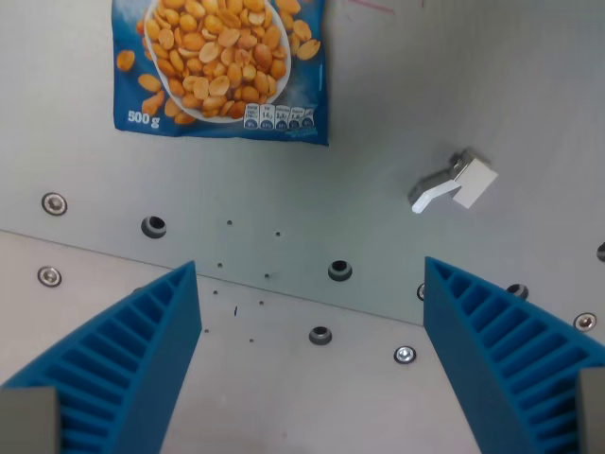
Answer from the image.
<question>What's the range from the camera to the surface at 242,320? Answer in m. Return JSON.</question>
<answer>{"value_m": 0.433}</answer>
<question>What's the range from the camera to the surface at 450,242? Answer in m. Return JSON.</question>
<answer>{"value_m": 0.402}</answer>
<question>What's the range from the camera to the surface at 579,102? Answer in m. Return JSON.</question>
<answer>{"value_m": 0.356}</answer>
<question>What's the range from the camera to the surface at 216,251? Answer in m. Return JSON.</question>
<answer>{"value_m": 0.406}</answer>
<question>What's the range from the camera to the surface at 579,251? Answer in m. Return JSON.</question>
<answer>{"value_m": 0.405}</answer>
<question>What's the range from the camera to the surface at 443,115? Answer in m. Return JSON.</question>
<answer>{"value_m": 0.360}</answer>
